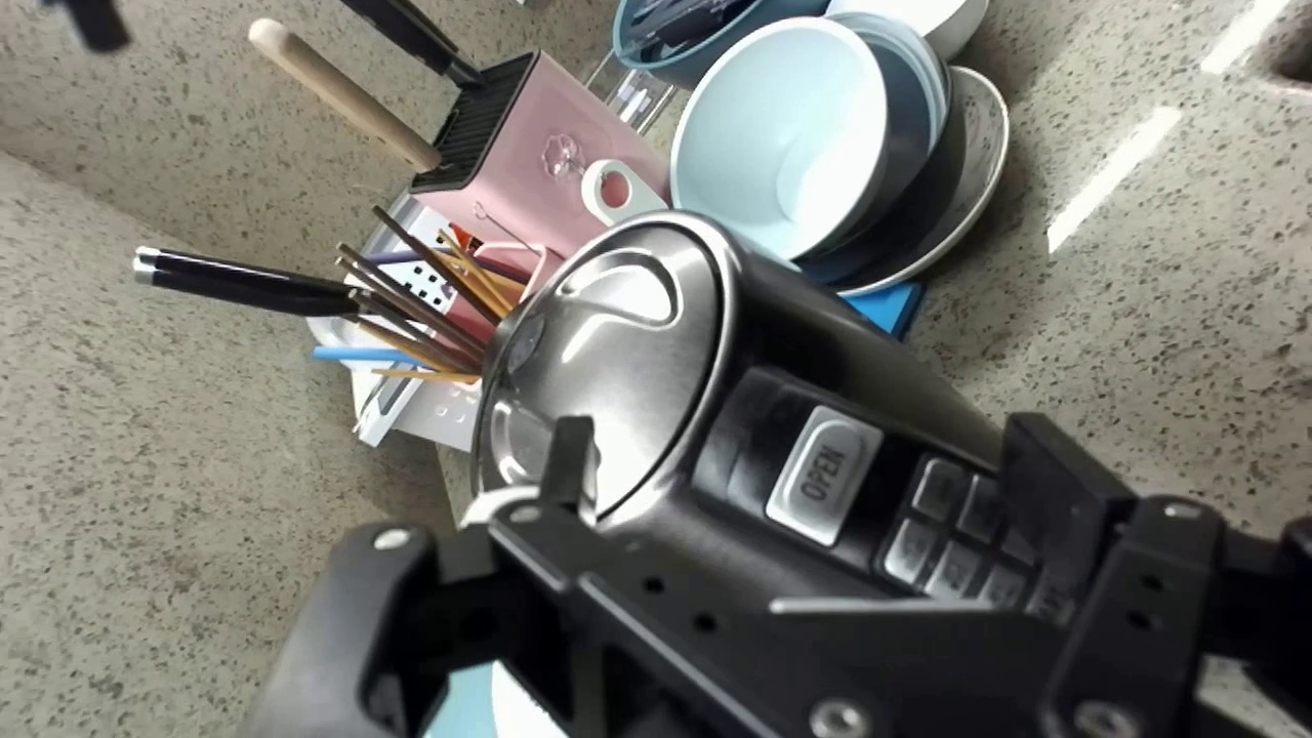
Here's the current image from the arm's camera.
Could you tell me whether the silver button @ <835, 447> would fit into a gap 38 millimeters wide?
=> Yes
